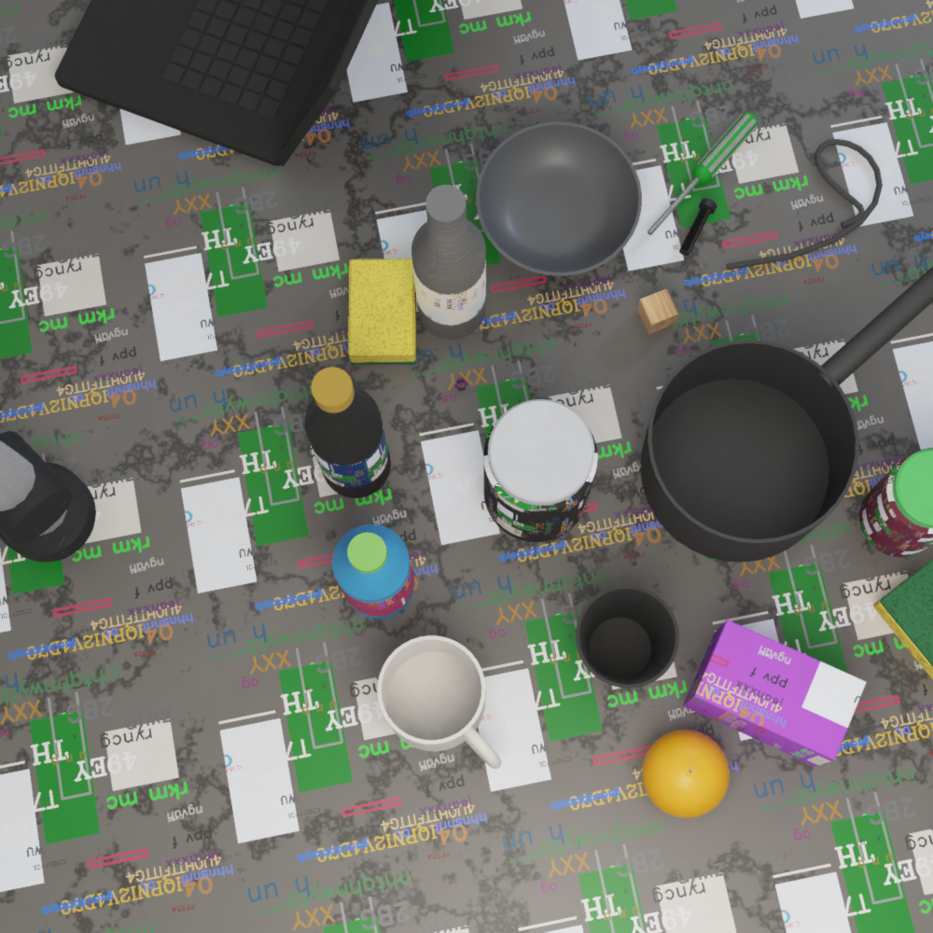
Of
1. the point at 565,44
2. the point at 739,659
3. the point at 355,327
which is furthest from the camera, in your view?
the point at 565,44

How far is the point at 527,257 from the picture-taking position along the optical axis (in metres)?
1.431

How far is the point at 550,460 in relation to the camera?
1250 mm

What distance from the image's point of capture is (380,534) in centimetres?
127.2

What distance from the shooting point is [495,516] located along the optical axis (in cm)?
135.4

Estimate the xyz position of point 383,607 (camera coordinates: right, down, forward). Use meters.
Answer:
(-0.067, 0.115, 1.318)

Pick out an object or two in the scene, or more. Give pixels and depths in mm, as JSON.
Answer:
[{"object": "bottle", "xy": [449, 267], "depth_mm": 1277}, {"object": "sponge", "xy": [382, 312], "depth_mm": 1404}]

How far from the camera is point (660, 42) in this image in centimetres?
149.7

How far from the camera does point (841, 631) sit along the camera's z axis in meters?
1.362

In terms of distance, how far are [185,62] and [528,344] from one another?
412mm

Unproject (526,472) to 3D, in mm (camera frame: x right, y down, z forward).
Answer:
(46, 5, 1248)

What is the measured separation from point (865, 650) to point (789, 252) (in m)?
0.360

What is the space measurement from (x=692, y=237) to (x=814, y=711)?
436 millimetres

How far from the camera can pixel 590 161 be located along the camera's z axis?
4.769 ft

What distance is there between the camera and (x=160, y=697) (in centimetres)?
135.5

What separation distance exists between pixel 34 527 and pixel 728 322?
2.026 feet

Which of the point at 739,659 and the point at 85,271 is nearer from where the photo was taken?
the point at 739,659

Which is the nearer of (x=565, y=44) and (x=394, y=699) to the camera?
(x=394, y=699)
